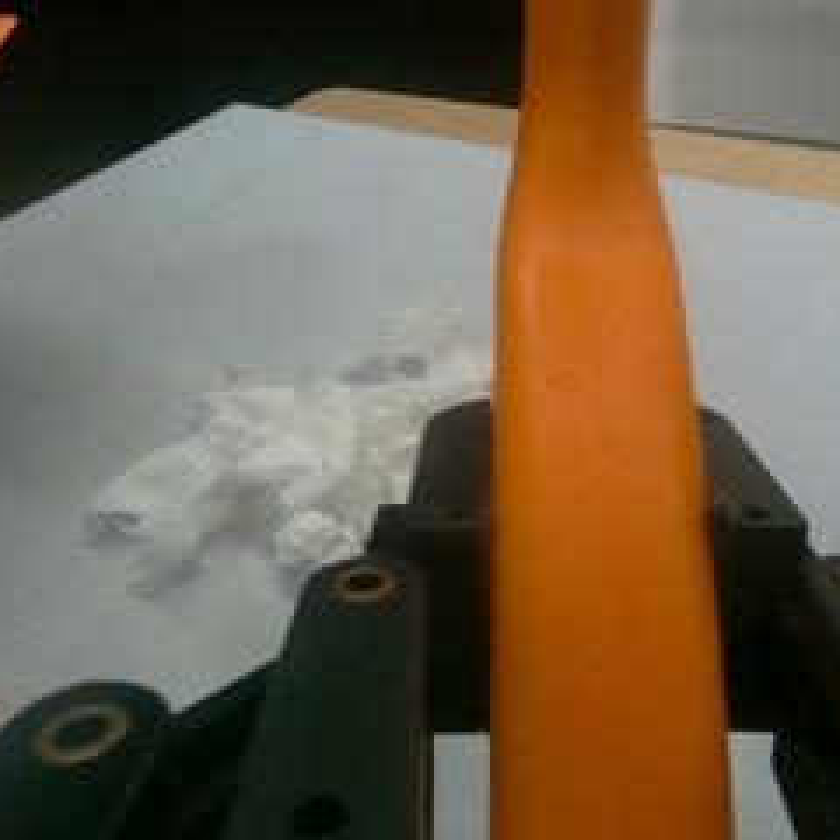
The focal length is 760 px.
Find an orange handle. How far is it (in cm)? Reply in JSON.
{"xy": [610, 691], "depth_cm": 7.0}
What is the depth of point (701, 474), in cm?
8.3
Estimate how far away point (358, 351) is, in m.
0.341
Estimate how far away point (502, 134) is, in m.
0.549
